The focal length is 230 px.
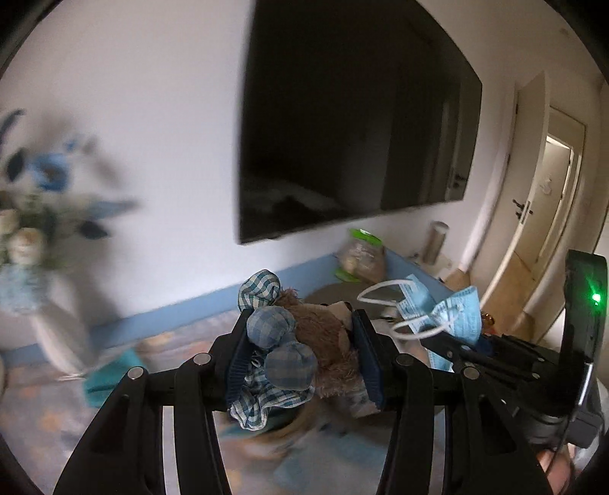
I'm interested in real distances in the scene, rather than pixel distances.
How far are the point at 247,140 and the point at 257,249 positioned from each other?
0.24 meters

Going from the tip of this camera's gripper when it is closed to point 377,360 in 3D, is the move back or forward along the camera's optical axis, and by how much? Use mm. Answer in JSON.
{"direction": "back", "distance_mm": 57}

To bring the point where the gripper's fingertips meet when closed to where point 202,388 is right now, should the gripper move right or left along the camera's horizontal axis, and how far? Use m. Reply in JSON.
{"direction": "left", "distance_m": 0.031}

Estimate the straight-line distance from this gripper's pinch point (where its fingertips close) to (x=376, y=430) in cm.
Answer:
18.4

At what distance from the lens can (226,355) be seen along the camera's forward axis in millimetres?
75

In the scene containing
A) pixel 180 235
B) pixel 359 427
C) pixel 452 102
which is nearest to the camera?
pixel 359 427

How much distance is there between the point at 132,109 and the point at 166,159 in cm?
9.7

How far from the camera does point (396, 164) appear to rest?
0.44 metres

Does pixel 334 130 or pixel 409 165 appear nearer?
pixel 334 130

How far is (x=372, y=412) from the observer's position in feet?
0.70

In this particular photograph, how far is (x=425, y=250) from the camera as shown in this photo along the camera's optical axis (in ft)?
3.68

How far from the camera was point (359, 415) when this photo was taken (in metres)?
0.21

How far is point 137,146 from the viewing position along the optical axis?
24.0cm

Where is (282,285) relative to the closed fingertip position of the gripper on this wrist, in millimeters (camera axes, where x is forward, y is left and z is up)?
(350, 39, -27)

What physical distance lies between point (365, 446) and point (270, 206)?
0.32 metres

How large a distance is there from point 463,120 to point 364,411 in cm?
87.8

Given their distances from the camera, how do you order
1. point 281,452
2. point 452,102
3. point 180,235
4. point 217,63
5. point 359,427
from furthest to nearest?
point 452,102 → point 180,235 → point 217,63 → point 359,427 → point 281,452

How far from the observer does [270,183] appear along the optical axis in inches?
11.83

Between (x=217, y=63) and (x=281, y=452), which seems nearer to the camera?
(x=281, y=452)

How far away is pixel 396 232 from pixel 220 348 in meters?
0.84

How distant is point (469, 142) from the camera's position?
0.68m

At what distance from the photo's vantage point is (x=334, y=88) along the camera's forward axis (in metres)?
0.27

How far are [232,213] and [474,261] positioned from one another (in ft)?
7.99

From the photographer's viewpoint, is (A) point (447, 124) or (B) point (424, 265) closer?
(A) point (447, 124)

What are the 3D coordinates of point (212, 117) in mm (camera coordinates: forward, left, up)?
(283, 131, 201)

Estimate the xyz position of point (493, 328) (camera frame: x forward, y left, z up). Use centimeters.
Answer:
(28.5, -32.5, -12.6)

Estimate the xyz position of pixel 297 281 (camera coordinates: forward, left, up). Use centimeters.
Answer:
(49.7, 1.0, -5.7)
